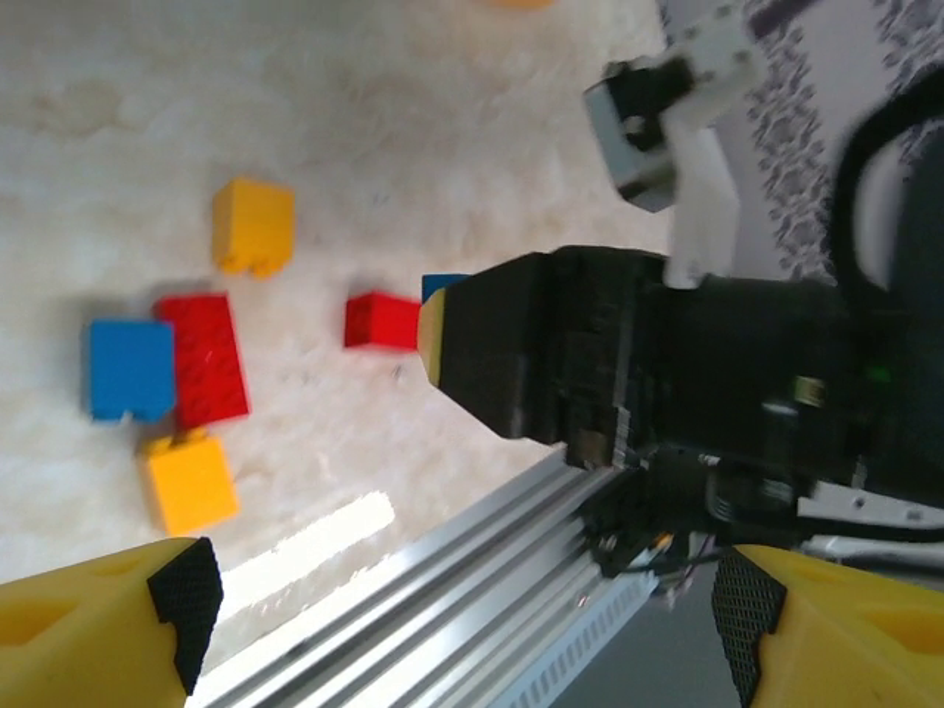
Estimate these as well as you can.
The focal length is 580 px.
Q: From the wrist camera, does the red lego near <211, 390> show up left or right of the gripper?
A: left
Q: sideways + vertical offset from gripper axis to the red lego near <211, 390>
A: left: 12.3cm; down: 6.4cm
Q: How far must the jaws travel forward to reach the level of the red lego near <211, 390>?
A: 17.3cm
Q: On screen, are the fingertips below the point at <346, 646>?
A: no
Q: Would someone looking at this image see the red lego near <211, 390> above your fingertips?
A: yes
